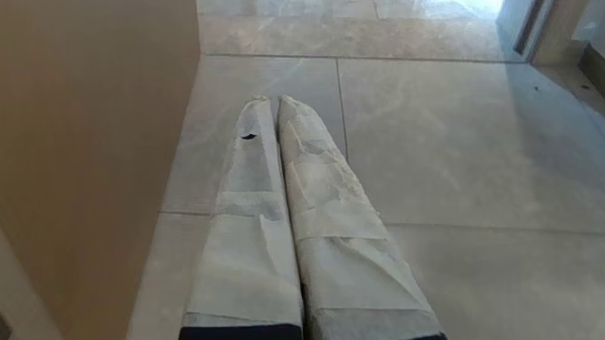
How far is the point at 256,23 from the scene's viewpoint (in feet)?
5.220

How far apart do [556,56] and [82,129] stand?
53.22 inches

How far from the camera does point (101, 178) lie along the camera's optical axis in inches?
25.52

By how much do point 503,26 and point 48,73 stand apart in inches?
58.31

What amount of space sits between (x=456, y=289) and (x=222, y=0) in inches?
49.33

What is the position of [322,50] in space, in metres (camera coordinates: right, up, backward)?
(0.057, 0.361, -1.492)

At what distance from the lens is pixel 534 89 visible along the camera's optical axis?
4.596ft

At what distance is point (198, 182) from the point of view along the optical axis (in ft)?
3.515

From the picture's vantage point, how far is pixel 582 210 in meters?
1.098

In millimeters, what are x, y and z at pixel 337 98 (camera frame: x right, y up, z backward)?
(87, 189, -1319)

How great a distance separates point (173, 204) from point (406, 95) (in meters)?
0.694

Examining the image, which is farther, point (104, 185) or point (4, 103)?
point (104, 185)

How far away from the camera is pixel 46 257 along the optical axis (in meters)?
0.494

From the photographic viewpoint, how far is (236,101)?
128.2cm

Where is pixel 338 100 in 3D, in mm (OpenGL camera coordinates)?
(89, 185, -1319)

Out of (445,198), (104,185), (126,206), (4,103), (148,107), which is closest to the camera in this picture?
(4,103)

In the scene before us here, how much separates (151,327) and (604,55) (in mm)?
1307

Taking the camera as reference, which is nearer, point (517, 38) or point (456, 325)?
point (456, 325)

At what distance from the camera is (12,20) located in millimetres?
397

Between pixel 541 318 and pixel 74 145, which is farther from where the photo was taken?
pixel 541 318

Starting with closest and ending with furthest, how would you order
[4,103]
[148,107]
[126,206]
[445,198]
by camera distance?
[4,103] < [126,206] < [148,107] < [445,198]

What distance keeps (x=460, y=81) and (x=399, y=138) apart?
32.5cm

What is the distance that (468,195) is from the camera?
1.102m
